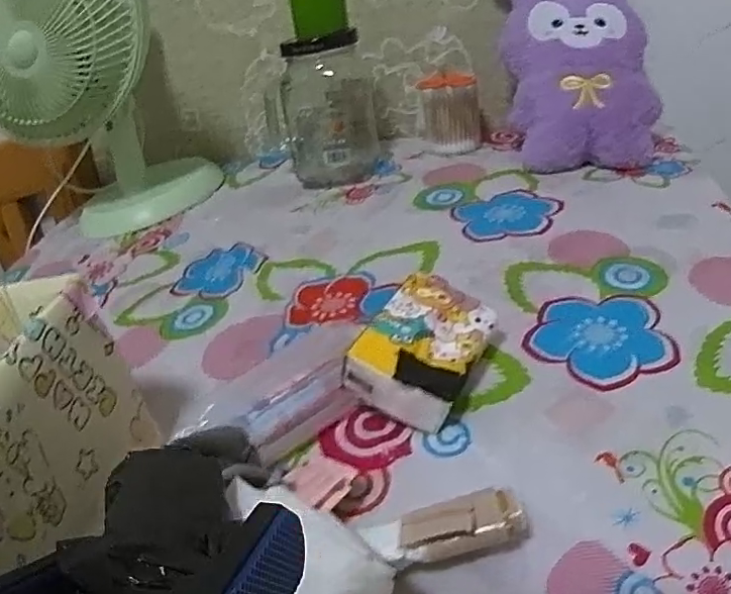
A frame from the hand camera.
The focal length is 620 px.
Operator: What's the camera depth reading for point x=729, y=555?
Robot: 178 mm.
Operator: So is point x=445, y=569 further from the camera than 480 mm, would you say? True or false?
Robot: False.
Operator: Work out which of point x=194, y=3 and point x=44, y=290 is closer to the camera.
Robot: It looks like point x=44, y=290 is nearer.
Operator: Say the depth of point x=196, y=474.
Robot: It's about 179 mm away.
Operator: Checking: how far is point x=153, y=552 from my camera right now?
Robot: It's 147 mm away.
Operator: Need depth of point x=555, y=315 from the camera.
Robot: Estimated at 330 mm.
